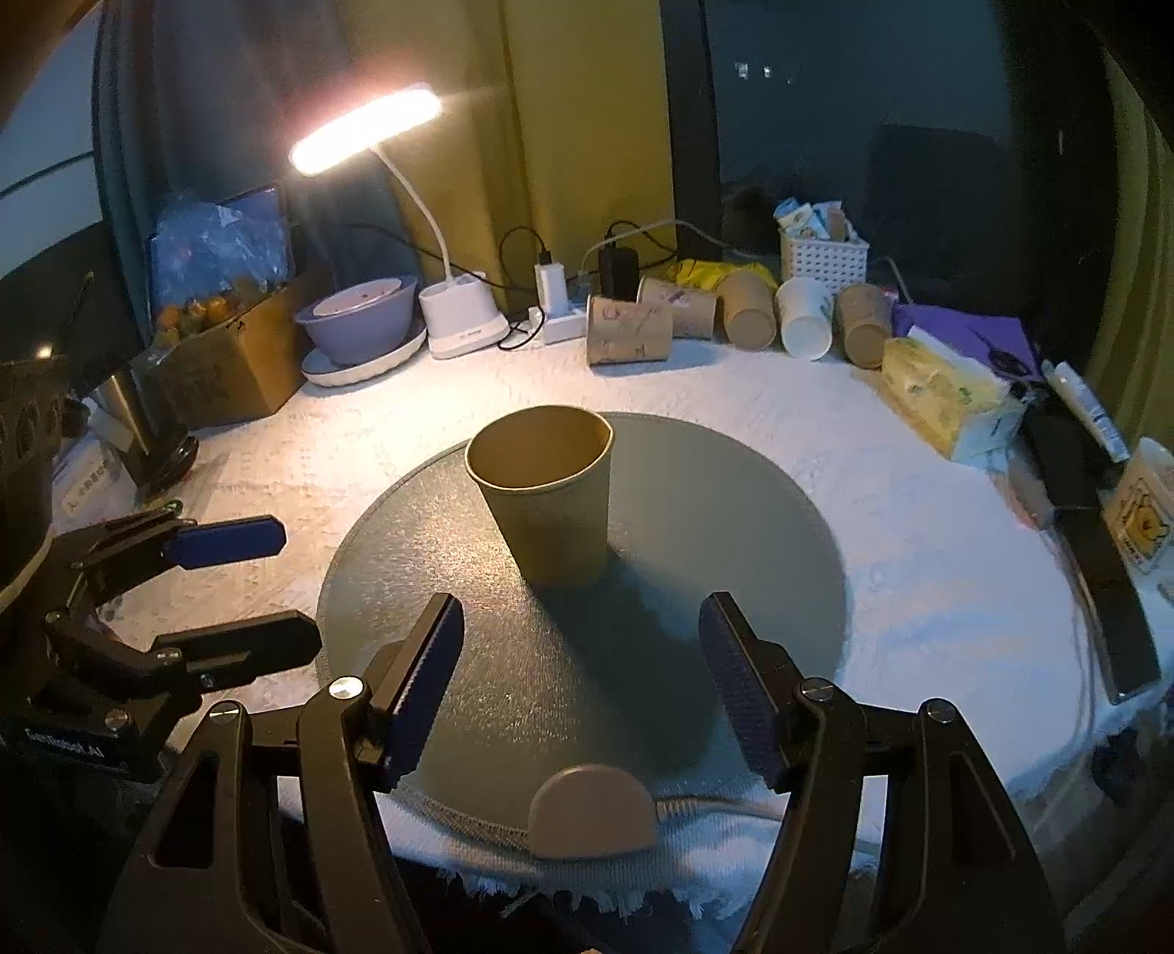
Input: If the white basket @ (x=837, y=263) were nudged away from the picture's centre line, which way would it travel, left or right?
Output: right
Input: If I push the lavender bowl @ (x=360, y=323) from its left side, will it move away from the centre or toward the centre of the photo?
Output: toward the centre
